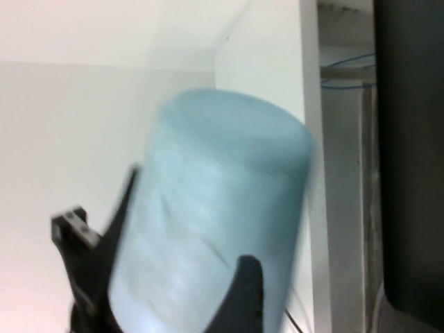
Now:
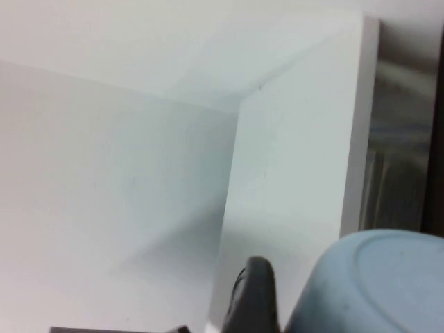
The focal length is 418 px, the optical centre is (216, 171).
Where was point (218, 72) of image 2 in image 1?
[182, 29]
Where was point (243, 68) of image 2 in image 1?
[203, 20]
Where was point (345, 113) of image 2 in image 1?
[297, 43]
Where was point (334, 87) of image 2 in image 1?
[286, 21]
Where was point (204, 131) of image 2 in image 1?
[185, 91]
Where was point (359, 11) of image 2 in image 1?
out of view
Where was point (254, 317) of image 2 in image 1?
on the gripper
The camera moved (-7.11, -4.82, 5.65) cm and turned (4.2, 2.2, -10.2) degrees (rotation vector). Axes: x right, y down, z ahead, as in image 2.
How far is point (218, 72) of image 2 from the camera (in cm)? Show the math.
In image 1: (182, 29)
Lens distortion: small
Without the rotation = (182, 29) rotated by (-4.2, -2.2, 10.2) degrees = (189, 57)
Shift in x = 189 − 218 = -29 px
Pixels from centre = 189 − 216 = -27 px
Depth = (focal length × move right − pixels from centre × move ahead) ÷ shift = (418 × (-7.11) − (-27) × 5.65) ÷ (-29) = (-2971.98 − (-152.55)) ÷ (-29) = -2819.43 ÷ (-29) = 97.2 cm
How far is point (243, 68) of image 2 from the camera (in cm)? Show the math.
In image 1: (203, 20)
Lens distortion: small
Without the rotation = (203, 20) rotated by (-4.2, -2.2, 10.2) degrees = (211, 52)
Shift in x = 211 − 243 = -32 px
Pixels from centre = 211 − 216 = -5 px
Depth = (focal length × move right − pixels from centre × move ahead) ÷ shift = (418 × (-7.11) − (-5) × 5.65) ÷ (-32) = (-2971.98 − (-28.25)) ÷ (-32) = -2943.73 ÷ (-32) = 92.0 cm
